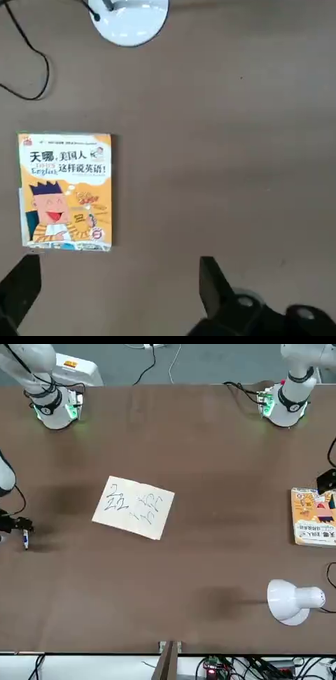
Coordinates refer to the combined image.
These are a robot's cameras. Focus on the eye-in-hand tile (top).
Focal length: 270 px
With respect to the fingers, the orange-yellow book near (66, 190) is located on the left.
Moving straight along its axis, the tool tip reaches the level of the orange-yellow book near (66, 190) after 0.371 m.
